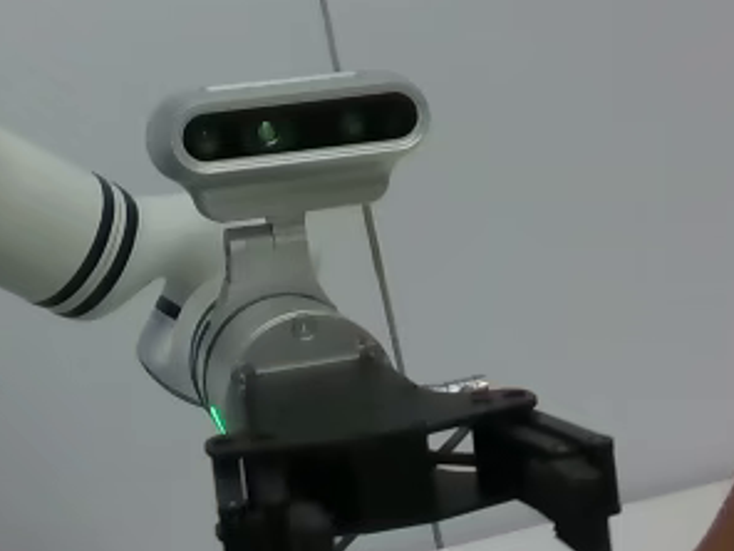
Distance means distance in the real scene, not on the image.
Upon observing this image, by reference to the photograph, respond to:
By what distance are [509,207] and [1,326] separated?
31.1 cm

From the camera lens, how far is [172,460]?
34.87 inches

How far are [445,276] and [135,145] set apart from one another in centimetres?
20.3

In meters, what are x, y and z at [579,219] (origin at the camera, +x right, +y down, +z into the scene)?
(0.128, -0.034, 0.923)

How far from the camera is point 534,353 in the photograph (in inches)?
36.45

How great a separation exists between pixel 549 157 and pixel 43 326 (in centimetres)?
31.9

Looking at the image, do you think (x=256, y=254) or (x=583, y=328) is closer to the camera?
(x=256, y=254)

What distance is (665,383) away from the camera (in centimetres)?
94.0

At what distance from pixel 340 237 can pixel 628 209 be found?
0.581 feet

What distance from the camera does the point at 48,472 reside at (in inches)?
34.43

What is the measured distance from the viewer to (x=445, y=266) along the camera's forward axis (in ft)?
2.99

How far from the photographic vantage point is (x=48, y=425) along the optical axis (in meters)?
0.87

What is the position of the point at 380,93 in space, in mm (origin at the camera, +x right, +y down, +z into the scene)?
(5, -62, 505)

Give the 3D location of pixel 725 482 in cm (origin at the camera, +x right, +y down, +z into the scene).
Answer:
(21.7, 12.5, 94.8)

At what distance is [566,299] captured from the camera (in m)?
0.93

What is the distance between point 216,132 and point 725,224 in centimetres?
52.0

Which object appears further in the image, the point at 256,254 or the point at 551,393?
the point at 551,393

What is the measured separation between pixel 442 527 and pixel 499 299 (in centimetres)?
14.1

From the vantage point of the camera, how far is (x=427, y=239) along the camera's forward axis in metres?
0.91

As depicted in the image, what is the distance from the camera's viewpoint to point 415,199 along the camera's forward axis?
2.972 ft

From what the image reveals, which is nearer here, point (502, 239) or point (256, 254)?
point (256, 254)
